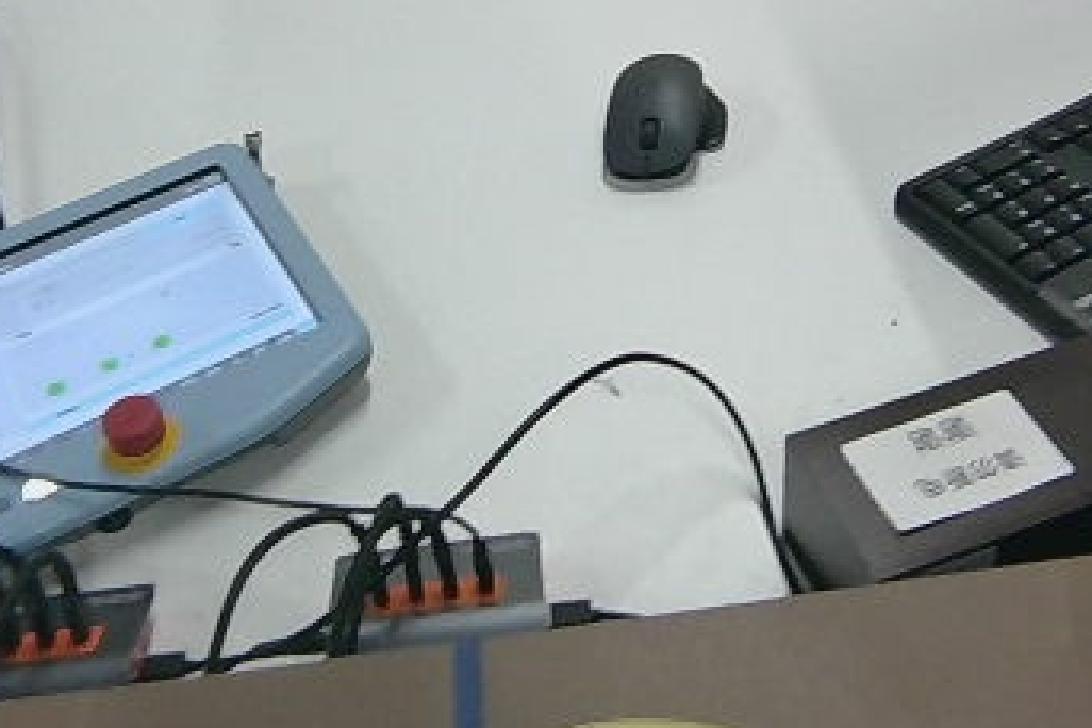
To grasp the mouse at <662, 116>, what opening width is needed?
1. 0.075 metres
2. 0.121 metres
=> 1
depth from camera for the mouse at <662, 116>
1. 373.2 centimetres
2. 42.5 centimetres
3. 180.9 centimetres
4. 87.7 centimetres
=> 4
